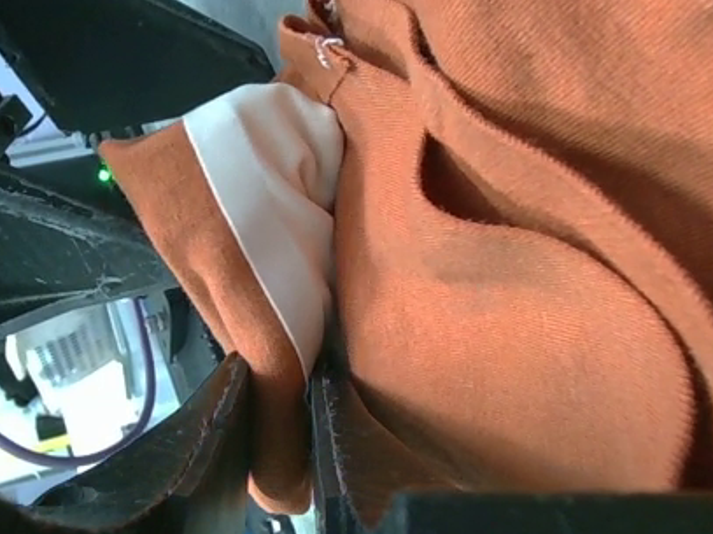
To line the gripper up with the orange cloth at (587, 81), it needs to move 3.7 cm right.
The range from the camera to the orange cloth is 7.8 cm.
